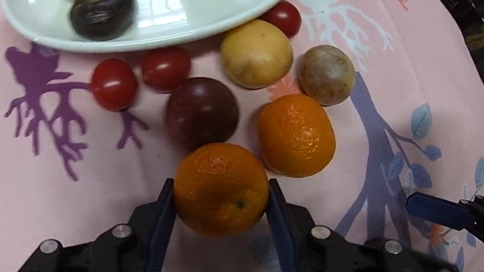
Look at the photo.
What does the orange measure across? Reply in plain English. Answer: Roughly 0.041 m.
